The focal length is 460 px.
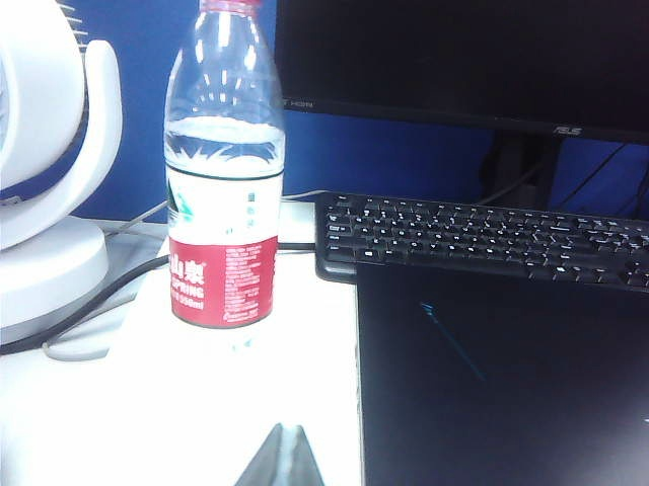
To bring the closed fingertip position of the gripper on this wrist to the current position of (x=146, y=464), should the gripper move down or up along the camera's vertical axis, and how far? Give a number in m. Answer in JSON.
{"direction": "down", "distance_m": 0.059}

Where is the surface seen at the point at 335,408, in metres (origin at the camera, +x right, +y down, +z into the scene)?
(0.001, 0.087, 0.244)

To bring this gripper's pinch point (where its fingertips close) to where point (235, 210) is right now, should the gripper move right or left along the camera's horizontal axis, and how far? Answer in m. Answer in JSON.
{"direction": "left", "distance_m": 0.041}

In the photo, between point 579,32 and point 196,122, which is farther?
point 579,32

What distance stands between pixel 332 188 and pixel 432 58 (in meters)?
0.224

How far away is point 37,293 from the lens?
0.341 m

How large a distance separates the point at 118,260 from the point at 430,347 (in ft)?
1.121

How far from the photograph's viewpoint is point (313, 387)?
0.260 m

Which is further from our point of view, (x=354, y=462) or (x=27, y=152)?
(x=27, y=152)

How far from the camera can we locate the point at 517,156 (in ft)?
1.742

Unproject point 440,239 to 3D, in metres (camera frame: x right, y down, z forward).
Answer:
(0.108, -0.005, 0.461)

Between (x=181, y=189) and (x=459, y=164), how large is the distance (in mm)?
450

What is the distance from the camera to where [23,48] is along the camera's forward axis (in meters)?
0.290

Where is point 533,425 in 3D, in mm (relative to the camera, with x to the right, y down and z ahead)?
(104, 94, 240)

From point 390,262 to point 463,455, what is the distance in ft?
0.678

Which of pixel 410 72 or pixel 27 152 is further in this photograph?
pixel 410 72

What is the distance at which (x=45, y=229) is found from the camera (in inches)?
15.00

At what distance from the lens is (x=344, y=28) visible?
41.6cm

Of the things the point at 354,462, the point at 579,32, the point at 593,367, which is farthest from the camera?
the point at 579,32

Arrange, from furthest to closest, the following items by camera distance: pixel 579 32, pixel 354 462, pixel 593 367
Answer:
pixel 579 32, pixel 593 367, pixel 354 462

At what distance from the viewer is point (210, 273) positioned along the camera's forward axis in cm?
25.0

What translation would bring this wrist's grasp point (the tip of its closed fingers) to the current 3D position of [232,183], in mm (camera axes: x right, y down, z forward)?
(-42, -69, 139)

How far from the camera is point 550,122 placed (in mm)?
478

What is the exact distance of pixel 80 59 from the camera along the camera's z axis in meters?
0.350

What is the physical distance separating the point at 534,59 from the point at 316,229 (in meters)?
0.268

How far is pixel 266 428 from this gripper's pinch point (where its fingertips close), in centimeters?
14.6

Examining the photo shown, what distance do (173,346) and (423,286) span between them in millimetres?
194
